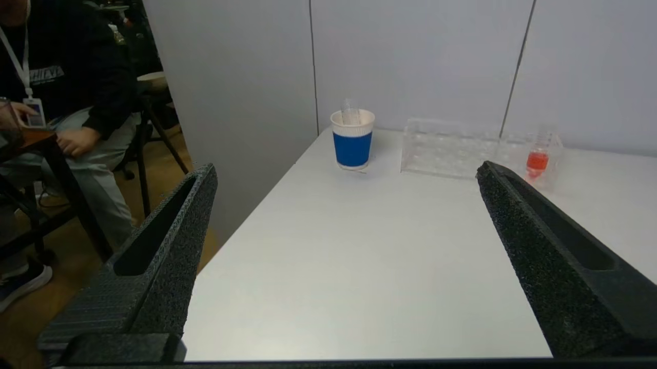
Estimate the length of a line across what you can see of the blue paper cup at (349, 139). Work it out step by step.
Physical size ≈ 6.5 cm
Endpoints: (333, 141), (371, 138)
Apparent size = √((371 − 333)² + (141 − 138)²) = 38 px
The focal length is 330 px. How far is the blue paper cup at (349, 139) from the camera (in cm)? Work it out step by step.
Distance = focal length × physical size ÷ apparent size = 330 × 6.5 ÷ 38 = 56.4 cm
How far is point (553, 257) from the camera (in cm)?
8.0
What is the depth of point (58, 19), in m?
1.02
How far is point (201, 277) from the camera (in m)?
0.41
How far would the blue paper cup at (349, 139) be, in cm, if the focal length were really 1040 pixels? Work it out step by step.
Distance = focal length × physical size ÷ apparent size = 1040 × 6.5 ÷ 38 = 177.9 cm
